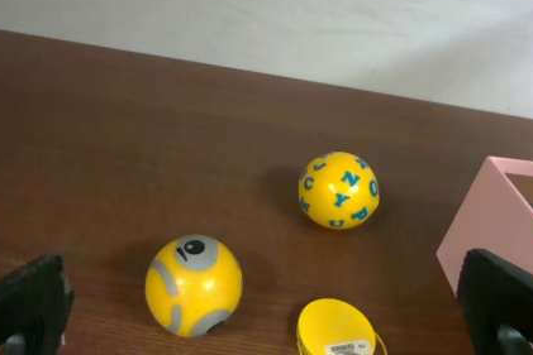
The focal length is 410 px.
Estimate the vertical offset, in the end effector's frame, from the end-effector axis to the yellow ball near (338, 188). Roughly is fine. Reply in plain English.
The gripper's vertical error to the yellow ball near (338, 188), expressed in its own frame, is 11 cm down.

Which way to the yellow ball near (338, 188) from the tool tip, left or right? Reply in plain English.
Measured against the claw, the yellow ball near (338, 188) lies right.

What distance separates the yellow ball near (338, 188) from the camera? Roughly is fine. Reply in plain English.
The yellow ball near (338, 188) appears at a camera distance of 32 cm.

